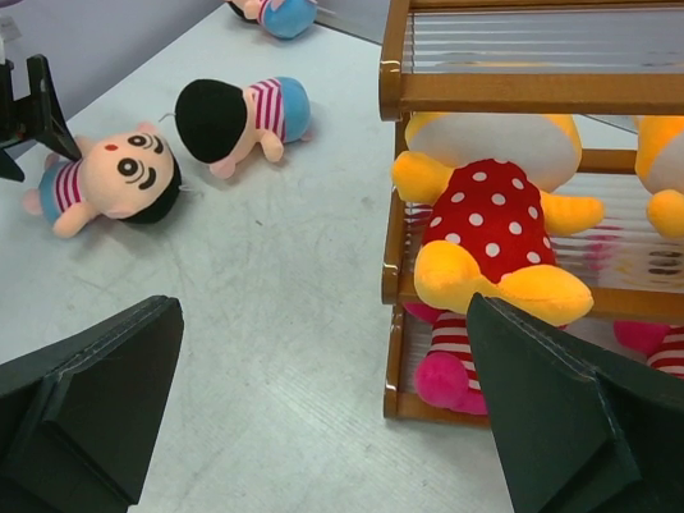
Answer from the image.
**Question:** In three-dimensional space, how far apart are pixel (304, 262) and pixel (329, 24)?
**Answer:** Around 45.5 cm.

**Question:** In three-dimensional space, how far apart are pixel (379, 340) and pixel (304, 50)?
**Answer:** Around 49.5 cm.

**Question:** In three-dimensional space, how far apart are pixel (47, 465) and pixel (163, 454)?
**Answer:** Around 41.9 cm.

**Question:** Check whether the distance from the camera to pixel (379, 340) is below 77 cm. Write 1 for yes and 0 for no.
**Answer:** 1

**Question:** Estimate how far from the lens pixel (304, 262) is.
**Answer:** Around 55.6 cm.

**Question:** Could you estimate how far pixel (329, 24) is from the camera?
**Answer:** It's about 80.1 cm away.

